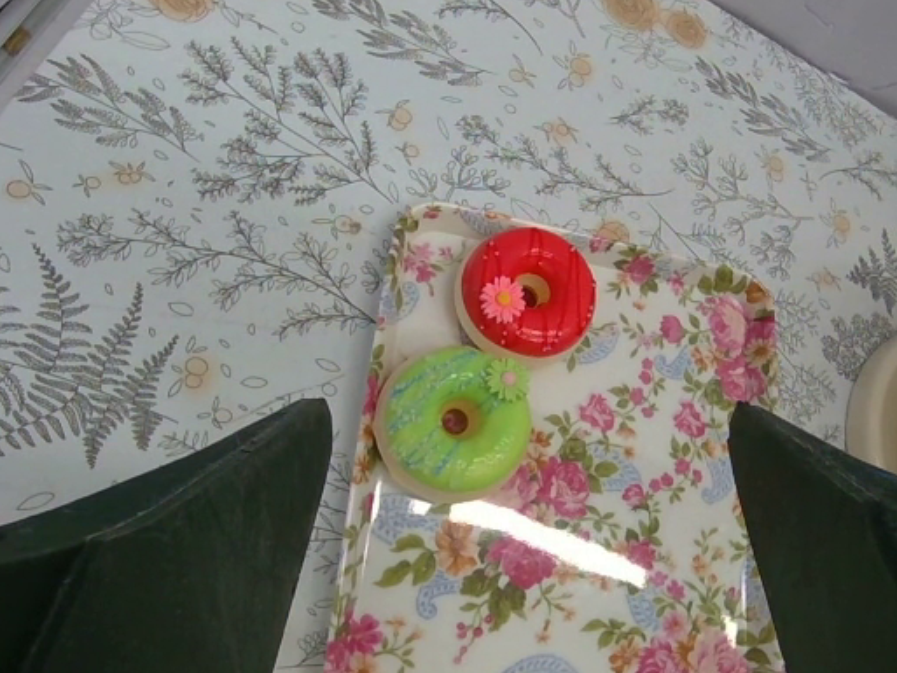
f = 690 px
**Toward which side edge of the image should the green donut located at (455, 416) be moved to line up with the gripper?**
right

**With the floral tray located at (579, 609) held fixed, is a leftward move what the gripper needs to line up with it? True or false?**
false

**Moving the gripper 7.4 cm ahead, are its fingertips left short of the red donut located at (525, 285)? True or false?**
true

